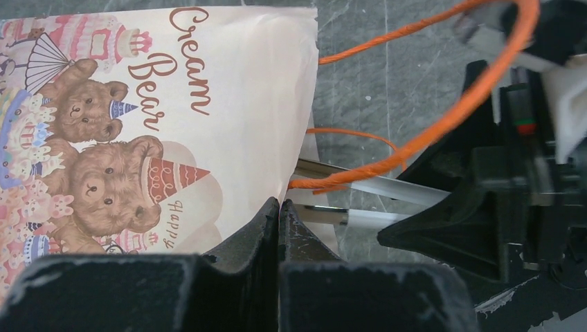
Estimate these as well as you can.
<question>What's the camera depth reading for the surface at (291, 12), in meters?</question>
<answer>0.196 m</answer>
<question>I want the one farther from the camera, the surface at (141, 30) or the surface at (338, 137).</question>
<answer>The surface at (338, 137)</answer>
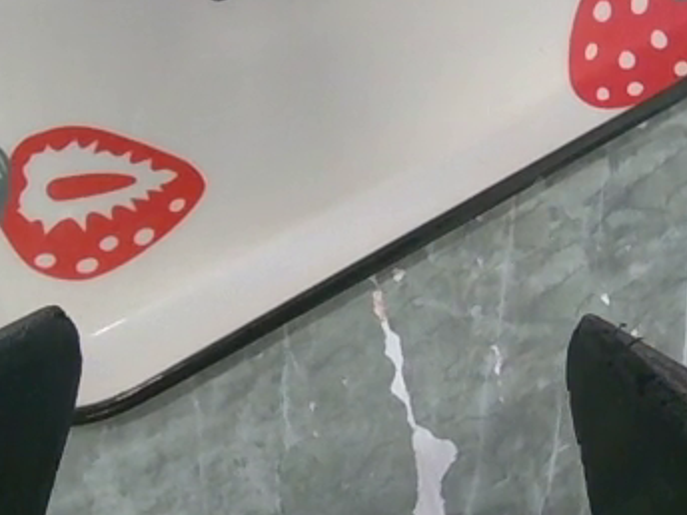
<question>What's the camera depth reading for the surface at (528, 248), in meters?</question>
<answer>0.308 m</answer>
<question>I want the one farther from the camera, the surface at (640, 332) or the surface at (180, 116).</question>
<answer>The surface at (640, 332)</answer>
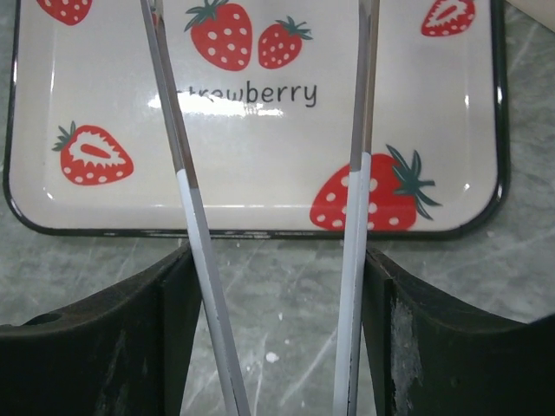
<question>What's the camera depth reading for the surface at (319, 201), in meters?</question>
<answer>0.264 m</answer>
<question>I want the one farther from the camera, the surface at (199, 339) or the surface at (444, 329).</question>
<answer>The surface at (199, 339)</answer>
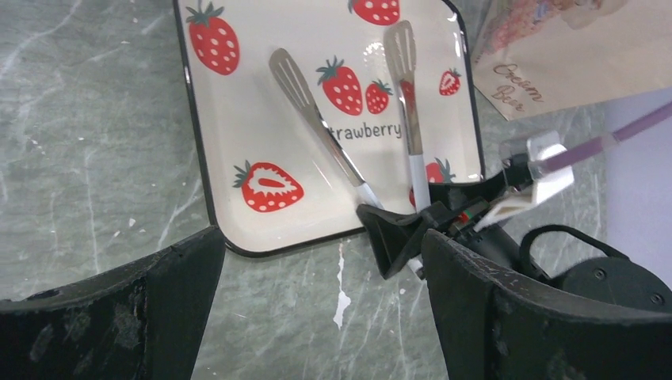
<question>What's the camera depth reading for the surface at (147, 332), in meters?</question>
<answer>0.089 m</answer>
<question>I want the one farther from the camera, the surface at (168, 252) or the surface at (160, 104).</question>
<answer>The surface at (160, 104)</answer>
